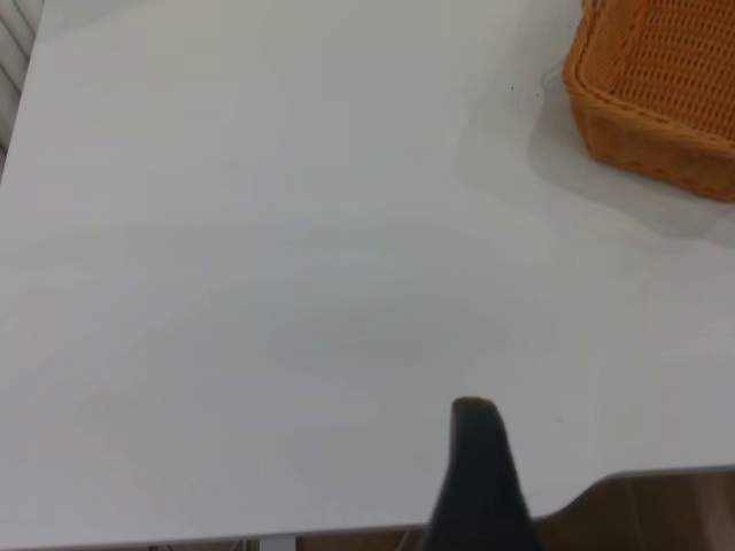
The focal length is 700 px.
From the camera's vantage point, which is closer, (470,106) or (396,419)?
(396,419)

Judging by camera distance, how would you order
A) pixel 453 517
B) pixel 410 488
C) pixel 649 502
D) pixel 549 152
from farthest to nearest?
pixel 649 502, pixel 549 152, pixel 410 488, pixel 453 517

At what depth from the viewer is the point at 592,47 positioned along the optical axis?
0.514m

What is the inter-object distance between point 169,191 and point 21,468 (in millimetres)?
233

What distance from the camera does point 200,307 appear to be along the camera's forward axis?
0.524 meters

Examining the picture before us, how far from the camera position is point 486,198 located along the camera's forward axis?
56.4cm

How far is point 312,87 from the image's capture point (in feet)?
2.038

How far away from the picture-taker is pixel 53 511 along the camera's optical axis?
45.8 centimetres

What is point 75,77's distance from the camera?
2.071ft

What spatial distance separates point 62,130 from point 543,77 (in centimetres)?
41.7

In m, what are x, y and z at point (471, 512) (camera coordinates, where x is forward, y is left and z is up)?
(0.089, -0.012, -0.029)

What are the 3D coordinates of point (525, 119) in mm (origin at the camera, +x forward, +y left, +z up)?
(599, -127, 139)

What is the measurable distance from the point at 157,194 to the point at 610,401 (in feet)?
1.244

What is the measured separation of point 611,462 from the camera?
0.463 metres

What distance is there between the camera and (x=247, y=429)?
1.573ft

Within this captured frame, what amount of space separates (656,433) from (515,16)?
0.397 meters

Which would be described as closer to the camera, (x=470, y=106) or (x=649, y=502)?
(x=470, y=106)

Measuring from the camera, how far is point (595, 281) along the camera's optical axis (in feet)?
1.724

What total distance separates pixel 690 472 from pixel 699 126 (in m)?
0.279

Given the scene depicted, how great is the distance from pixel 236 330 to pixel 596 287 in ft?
0.878

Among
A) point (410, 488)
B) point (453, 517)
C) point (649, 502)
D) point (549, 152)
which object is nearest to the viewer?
point (453, 517)

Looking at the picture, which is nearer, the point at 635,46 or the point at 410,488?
the point at 410,488

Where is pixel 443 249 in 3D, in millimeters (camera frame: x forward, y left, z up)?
(542, -53, 27)
